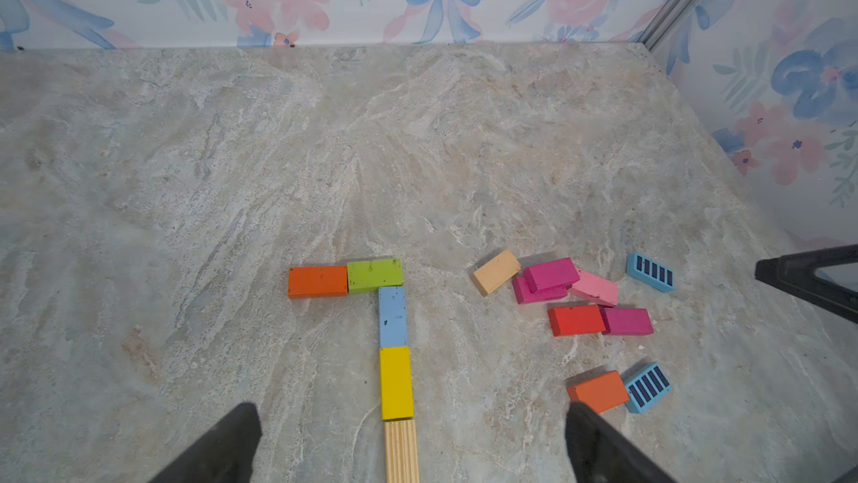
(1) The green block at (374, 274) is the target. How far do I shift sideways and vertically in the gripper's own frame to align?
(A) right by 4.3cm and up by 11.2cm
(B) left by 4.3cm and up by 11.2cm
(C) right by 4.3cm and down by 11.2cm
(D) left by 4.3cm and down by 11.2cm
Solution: (D)
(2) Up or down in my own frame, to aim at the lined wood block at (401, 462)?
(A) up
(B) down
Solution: (B)
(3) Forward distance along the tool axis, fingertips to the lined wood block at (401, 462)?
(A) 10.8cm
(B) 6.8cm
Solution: (A)
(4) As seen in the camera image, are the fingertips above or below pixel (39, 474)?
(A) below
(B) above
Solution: (B)
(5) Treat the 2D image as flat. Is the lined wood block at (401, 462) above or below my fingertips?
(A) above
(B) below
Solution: (B)
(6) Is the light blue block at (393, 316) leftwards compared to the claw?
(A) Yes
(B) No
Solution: (A)
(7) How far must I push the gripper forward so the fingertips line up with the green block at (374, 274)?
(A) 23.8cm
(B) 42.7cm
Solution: (A)
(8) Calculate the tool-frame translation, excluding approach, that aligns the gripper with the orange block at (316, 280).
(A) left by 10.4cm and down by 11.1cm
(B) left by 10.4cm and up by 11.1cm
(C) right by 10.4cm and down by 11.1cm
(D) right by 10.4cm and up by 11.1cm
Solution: (A)
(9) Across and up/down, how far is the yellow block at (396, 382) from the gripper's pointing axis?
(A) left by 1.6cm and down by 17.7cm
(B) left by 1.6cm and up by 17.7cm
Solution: (A)
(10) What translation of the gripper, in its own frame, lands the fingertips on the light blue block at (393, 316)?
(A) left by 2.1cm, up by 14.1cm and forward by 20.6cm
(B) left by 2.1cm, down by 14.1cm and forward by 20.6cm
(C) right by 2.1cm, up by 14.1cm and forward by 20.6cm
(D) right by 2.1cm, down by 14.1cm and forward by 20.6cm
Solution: (B)
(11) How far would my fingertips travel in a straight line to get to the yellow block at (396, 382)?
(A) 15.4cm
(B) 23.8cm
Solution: (B)
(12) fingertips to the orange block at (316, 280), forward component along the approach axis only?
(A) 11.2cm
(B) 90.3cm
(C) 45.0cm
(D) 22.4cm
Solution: (D)
